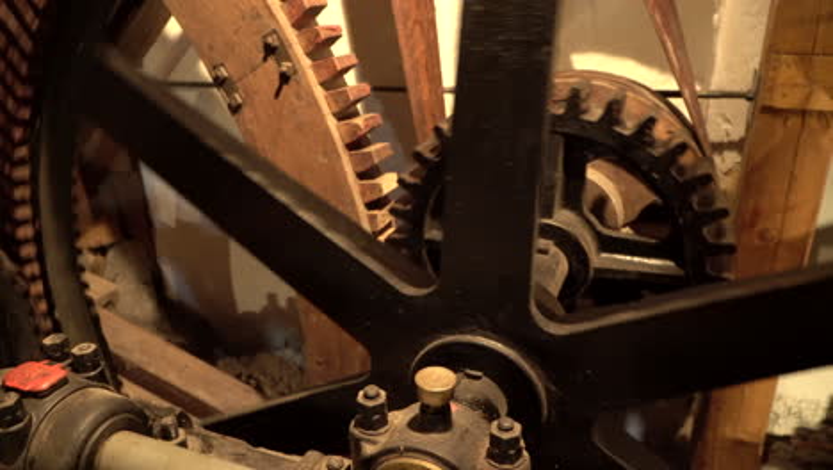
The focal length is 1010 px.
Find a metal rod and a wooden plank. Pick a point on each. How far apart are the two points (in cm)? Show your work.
Metal rod: pixel (670, 95), depth ≈ 246.2 cm
Wooden plank: pixel (173, 371), depth ≈ 265.9 cm
Difference across the image ≈ 143.9 cm
Depth difference = 265.9 - 246.2 = 19.7 cm
Total distance = √(difference across the image² + depth difference²) = √(143.9² + 19.7²) = 145.2 cm
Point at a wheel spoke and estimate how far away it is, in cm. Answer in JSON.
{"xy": [258, 203], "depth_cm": 177.4}
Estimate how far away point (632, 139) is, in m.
1.996
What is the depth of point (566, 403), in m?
1.743
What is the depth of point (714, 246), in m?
2.005
